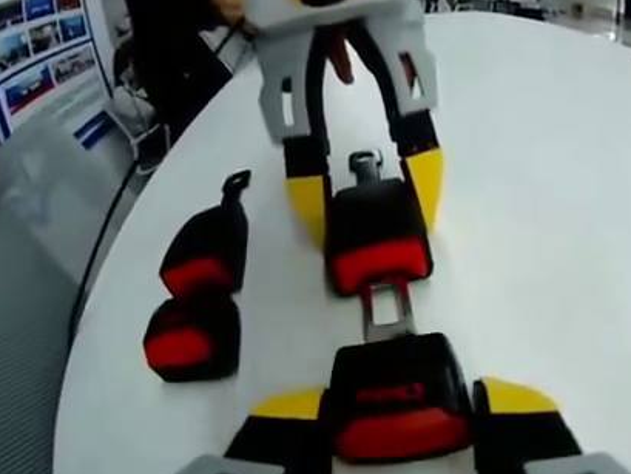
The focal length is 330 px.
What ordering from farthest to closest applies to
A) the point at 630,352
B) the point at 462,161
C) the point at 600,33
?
1. the point at 600,33
2. the point at 462,161
3. the point at 630,352

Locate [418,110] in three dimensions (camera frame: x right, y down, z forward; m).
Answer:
(0.052, -0.067, 0.156)

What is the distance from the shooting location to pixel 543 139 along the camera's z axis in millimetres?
225

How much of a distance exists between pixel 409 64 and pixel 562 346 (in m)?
0.160

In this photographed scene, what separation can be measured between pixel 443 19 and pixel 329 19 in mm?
1252

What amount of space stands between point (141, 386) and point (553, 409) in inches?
8.13

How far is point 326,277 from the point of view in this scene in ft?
0.603

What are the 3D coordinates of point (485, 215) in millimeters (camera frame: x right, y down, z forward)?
(104, -14, 181)

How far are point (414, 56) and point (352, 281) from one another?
120 millimetres

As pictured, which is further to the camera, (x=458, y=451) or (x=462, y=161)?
(x=462, y=161)

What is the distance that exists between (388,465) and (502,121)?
306 millimetres

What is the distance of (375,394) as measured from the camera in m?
0.099

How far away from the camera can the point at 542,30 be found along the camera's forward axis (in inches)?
26.71

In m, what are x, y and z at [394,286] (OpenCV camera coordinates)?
(0.038, 0.025, 0.156)

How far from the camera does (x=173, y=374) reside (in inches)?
5.83

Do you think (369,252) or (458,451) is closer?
(458,451)

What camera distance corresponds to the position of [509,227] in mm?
167

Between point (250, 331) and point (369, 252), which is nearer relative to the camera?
point (369, 252)

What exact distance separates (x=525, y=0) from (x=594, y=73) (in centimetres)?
577.8

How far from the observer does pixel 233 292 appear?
19.5 centimetres

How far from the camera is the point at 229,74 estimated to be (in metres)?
0.947

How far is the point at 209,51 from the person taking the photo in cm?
89.1

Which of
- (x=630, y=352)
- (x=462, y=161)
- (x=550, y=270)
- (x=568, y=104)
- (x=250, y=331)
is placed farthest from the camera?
(x=568, y=104)
